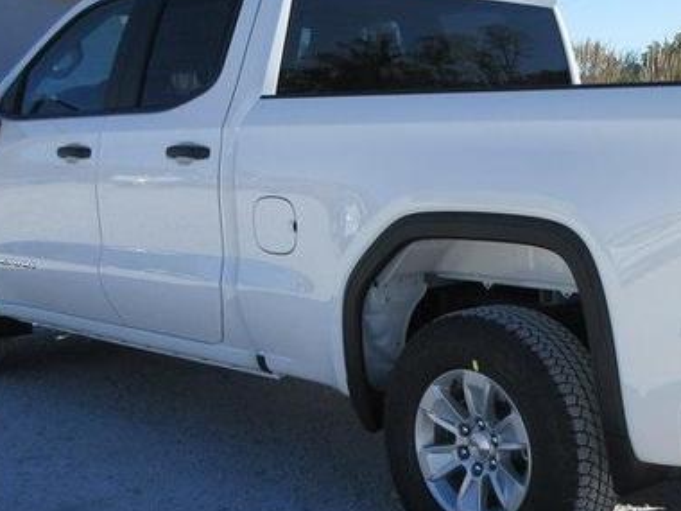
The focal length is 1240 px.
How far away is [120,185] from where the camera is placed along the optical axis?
17.6 feet

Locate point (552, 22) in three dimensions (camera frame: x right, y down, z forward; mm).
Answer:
(1007, -1099, 5907)

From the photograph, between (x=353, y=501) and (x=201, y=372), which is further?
(x=201, y=372)

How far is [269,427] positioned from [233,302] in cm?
115

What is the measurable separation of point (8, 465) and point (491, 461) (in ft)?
7.72

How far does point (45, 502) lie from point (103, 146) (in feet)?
5.14

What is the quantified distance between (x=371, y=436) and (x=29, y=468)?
1461 millimetres

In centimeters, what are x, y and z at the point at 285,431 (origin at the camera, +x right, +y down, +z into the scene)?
(-25, 80, 569)

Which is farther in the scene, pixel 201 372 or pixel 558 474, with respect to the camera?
pixel 201 372

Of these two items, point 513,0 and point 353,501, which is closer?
point 353,501

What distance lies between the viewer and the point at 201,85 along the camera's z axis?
5.01 m

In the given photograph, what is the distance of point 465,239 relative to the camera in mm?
3893

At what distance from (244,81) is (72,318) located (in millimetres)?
1719

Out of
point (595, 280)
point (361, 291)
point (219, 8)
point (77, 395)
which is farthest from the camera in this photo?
point (77, 395)

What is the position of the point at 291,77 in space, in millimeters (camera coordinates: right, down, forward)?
(-185, -683, 4925)

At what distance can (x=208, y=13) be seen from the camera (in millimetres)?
5159

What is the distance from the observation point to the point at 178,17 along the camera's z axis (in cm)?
530

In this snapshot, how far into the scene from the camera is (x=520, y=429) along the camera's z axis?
3710mm

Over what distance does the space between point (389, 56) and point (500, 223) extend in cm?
173

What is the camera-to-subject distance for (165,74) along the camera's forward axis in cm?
526

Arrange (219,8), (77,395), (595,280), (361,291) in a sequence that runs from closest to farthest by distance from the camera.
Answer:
(595,280)
(361,291)
(219,8)
(77,395)

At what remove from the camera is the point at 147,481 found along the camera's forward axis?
5.00 m

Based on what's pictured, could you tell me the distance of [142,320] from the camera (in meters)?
5.41
